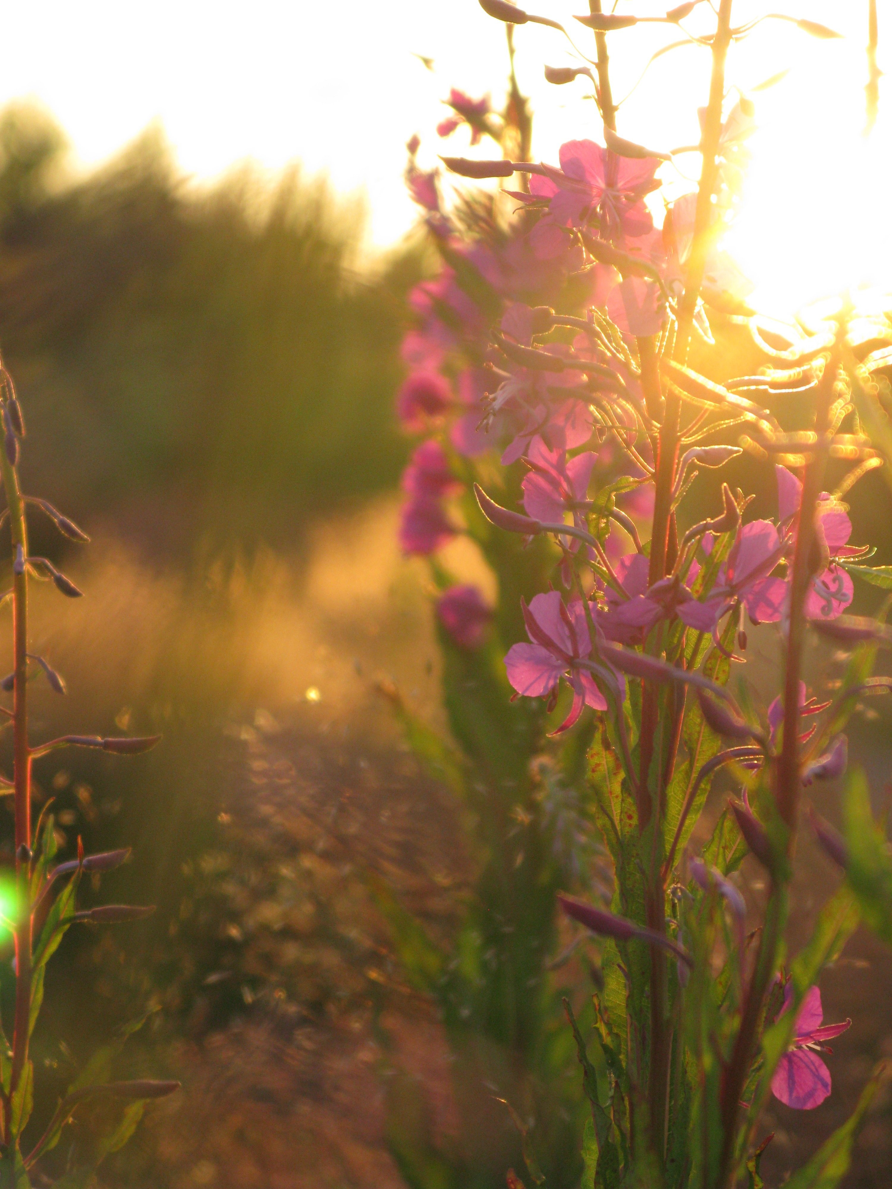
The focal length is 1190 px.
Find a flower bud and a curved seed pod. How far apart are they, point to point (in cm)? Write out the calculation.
Flower bud: pixel (598, 919), depth: about 19.1 cm
Curved seed pod: pixel (114, 913), depth: about 27.2 cm
Offset across the image: about 10.3 cm
Depth offset = 27.2 - 19.1 = 8.1 cm
Distance = sqrt(offset across the image^2 + depth offset^2) = sqrt(10.3^2 + 8.1^2) = 13.1 cm
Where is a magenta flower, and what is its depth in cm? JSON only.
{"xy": [829, 534], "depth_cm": 22.7}
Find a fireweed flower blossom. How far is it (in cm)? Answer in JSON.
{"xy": [591, 196], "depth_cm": 23.1}
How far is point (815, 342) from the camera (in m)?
0.186
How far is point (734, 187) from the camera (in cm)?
22.1
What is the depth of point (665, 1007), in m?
0.222
